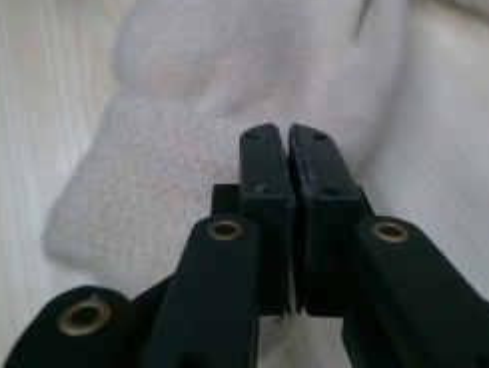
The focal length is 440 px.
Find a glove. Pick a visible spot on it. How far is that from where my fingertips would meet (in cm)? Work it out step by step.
Where the fingertips would meet: at (273, 153), depth ~ 11.2 cm
Glove: at (262, 41), depth ~ 14.4 cm
Forward = object depth - fingertip depth = 14.4 - 11.2 = 3.2 cm
Right of the fingertips ~ -0.1 cm
Down from the fingertips ~ -3.5 cm
Total distance = sqrt(forward**2 + right**2 + down**2) = sqrt(3.2**2 + (-0.1)**2 + (-3.5)**2) = 4.7 cm
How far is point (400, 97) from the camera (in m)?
0.146
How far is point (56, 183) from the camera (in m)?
0.148
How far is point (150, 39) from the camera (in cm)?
14.1
